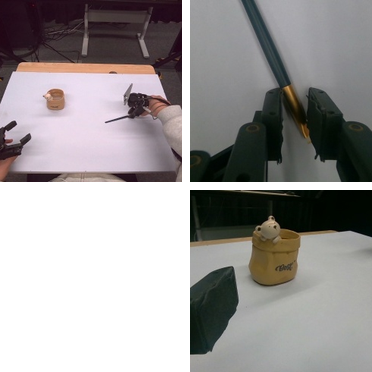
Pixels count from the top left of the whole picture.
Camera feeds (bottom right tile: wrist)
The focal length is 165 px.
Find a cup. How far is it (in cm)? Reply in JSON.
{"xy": [276, 258], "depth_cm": 25.0}
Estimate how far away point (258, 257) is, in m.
0.26
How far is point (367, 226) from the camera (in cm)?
88.3
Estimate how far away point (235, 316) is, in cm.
20.1
